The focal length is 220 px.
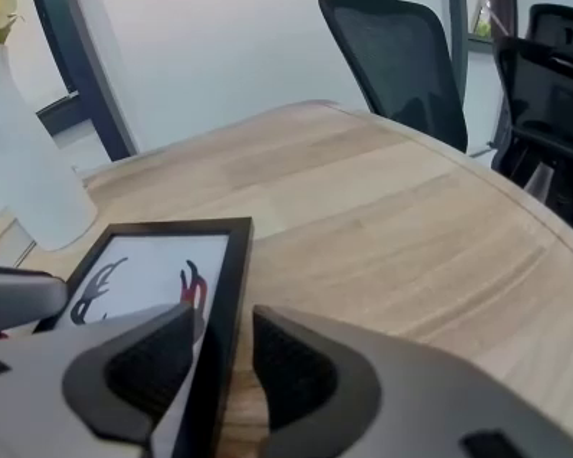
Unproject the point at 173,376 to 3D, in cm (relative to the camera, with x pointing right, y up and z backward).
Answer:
(-4.8, -7.2, -8.4)

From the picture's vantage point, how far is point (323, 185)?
0.213 meters

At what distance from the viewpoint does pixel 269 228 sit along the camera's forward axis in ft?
0.577

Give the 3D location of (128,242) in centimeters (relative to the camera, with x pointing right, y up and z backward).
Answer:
(-13.8, -1.6, -16.0)

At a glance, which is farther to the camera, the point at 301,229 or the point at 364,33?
the point at 364,33

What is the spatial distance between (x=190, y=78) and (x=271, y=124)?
1.504 feet

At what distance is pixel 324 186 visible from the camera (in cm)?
21.0

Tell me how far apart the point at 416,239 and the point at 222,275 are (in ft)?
0.452

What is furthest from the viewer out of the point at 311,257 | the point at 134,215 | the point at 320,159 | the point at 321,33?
the point at 321,33

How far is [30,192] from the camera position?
11.9 centimetres

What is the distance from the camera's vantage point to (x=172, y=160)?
303 millimetres

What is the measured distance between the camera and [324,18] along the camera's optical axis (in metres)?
0.310

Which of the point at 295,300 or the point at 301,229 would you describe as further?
the point at 301,229

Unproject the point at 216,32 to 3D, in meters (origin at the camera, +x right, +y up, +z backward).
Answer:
(-0.186, 0.628, -0.504)

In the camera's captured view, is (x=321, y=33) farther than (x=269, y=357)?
Yes

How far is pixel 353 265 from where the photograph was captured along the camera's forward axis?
0.477ft

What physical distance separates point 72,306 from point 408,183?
30.7 centimetres

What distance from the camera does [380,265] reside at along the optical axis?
144 millimetres

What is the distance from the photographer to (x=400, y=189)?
19.7 centimetres

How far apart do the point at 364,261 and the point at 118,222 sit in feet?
0.795

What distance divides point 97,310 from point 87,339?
0.282 feet

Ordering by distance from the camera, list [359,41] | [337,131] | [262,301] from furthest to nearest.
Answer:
[359,41]
[337,131]
[262,301]

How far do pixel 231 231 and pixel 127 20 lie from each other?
0.789 meters
